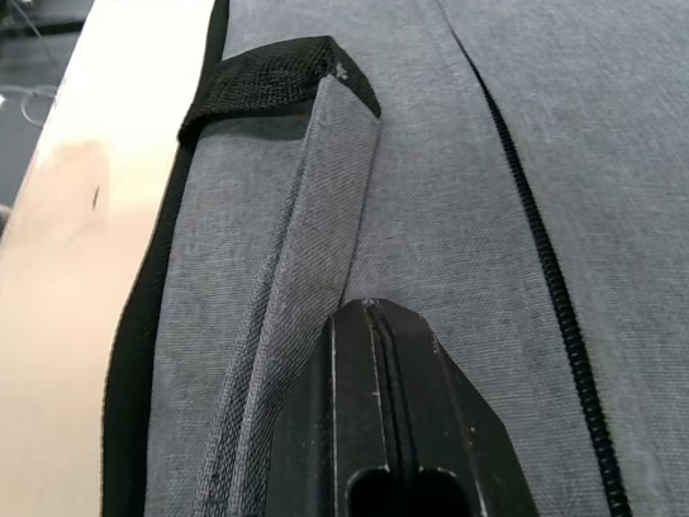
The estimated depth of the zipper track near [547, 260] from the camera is 9.7 cm.
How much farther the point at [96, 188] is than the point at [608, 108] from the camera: 4.4 cm.
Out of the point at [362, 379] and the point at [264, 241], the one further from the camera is the point at [264, 241].
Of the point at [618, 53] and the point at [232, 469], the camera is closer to the point at [232, 469].
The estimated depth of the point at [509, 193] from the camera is 10.9 cm.
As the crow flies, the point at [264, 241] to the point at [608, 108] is 9.3 cm.
